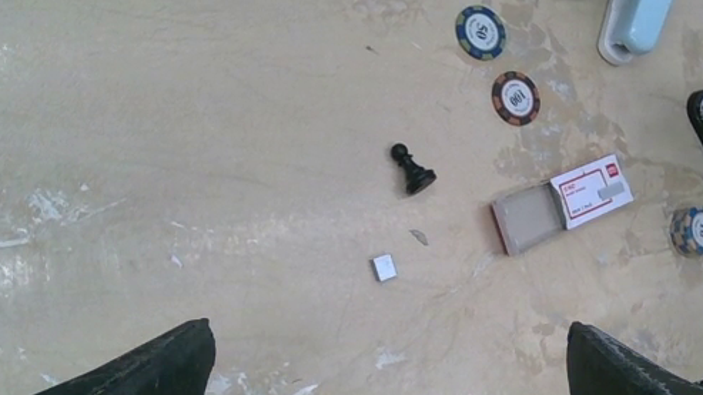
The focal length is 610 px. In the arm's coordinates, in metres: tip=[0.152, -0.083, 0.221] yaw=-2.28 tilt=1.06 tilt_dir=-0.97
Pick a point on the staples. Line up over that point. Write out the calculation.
Staples: at (382, 267)
Where the gripper would land: (242, 333)
Offset right in the image: about 0.081 m
Offset up in the image: about 0.041 m
Image right, in the arm's axes = (cos(yaw), sin(yaw)) = (cos(-2.28), sin(-2.28)) = (-0.651, -0.759)
Image up, in the arm's axes = (-sin(yaw), cos(yaw)) = (0.759, -0.651)
Move = offset right * image right + offset up * image up = 0.081 * (-0.651, -0.759) + 0.041 * (0.759, -0.651) = (-0.022, -0.088) m
Target = tip + move = (0.152, -0.083) + (-0.022, -0.088) = (0.130, -0.171) m
Length of the move = sqrt((-0.022)^2 + (-0.088)^2) = 0.091 m
Lined up before moving (within 0.02 m)? 0.091 >= 0.02, so no
